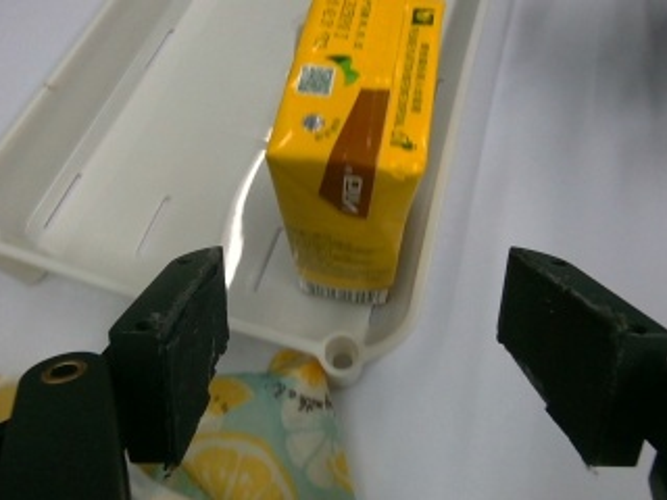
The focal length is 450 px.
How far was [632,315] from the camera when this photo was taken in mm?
71

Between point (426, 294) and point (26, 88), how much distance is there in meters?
0.270

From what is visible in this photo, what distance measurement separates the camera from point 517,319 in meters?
0.096

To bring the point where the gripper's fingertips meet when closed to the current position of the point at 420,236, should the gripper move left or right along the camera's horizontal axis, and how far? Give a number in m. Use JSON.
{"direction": "right", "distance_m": 0.027}

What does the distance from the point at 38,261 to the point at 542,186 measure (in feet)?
0.769

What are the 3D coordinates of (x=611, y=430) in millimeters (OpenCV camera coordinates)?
(44, 29, 72)

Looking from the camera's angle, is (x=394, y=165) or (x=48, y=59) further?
(x=48, y=59)

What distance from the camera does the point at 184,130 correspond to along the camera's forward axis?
25.2 cm

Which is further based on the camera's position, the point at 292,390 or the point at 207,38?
the point at 207,38

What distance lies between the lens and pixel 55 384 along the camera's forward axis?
2.49 inches

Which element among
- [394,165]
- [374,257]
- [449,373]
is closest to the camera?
[394,165]

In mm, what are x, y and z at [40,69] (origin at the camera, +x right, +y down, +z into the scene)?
(-186, -114, 279)

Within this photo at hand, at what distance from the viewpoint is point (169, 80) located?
27.0 cm

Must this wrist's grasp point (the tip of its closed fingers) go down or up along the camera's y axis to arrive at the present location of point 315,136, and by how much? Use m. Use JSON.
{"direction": "up", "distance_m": 0.035}

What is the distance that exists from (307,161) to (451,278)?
4.73 inches

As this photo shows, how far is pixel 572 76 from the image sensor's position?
257 mm

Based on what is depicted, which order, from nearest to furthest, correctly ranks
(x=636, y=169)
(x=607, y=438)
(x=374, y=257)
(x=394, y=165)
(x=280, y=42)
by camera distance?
(x=607, y=438) < (x=394, y=165) < (x=374, y=257) < (x=636, y=169) < (x=280, y=42)

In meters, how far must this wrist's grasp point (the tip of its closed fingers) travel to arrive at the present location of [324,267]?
0.059

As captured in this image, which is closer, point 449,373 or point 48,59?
point 449,373

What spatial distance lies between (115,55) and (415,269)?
0.713 ft

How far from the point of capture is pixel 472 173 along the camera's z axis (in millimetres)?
233

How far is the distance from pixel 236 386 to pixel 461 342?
97mm

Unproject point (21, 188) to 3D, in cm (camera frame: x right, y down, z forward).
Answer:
(-15.6, -3.1, 22.1)

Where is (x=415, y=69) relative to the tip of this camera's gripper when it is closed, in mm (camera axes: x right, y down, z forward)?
(14, -55, 9)

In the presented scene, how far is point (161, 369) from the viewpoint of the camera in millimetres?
68

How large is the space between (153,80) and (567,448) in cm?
28.7

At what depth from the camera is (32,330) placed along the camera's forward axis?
207 mm
